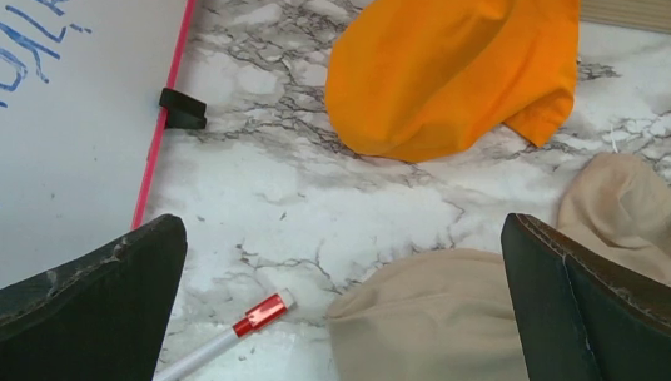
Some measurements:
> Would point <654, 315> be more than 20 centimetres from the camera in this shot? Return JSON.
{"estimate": false}
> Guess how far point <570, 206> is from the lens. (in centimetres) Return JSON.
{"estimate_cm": 38.7}
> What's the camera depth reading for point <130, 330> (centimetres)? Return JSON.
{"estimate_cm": 11.8}
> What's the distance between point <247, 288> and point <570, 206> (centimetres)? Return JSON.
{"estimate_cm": 23.6}
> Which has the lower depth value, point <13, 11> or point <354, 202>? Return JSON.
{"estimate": "point <13, 11>"}
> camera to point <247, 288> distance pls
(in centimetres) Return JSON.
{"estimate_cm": 36.1}
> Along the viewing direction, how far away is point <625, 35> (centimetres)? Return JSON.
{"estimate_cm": 45.3}
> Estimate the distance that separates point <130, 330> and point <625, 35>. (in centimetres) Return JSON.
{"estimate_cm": 47.8}
